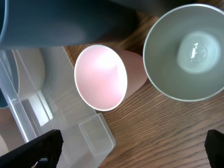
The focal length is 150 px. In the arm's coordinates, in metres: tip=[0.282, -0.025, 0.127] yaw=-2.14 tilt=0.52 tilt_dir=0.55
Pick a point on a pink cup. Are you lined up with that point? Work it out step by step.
Pink cup: at (102, 77)
Spot straight below the gripper: (177, 90)
Gap right in the image ≈ -0.092 m
Gap up in the image ≈ 0.018 m
Image right, in the arm's axes = (cos(yaw), sin(yaw)) = (cos(-2.14), sin(-2.14)) = (-0.539, -0.842)
Image up, in the arm's axes = (-sin(yaw), cos(yaw)) = (0.842, -0.539)
Move = gap right * image right + gap up * image up = -0.092 * (-0.539, -0.842) + 0.018 * (0.842, -0.539) = (0.065, 0.068) m
Target = tip + move = (0.282, -0.025) + (0.065, 0.068) = (0.347, 0.043) m
Length of the move = sqrt(0.065^2 + 0.068^2) = 0.094 m
Lined up (within 0.02 m)? 0.094 >= 0.02, so no
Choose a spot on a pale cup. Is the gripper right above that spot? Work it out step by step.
Pale cup: at (193, 52)
Spot straight below the gripper: (177, 90)
Gap right in the image ≈ 0.018 m
Gap up in the image ≈ 0.053 m
Image right, in the arm's axes = (cos(yaw), sin(yaw)) = (cos(-2.14), sin(-2.14)) = (-0.539, -0.842)
Image up, in the arm's axes = (-sin(yaw), cos(yaw)) = (0.842, -0.539)
Move = gap right * image right + gap up * image up = 0.018 * (-0.539, -0.842) + 0.053 * (0.842, -0.539) = (0.035, -0.044) m
Target = tip + move = (0.282, -0.025) + (0.035, -0.044) = (0.317, -0.069) m
Length of the move = sqrt(0.035^2 + (-0.044)^2) = 0.056 m
Lined up (within 0.02 m)? 0.056 >= 0.02, so no
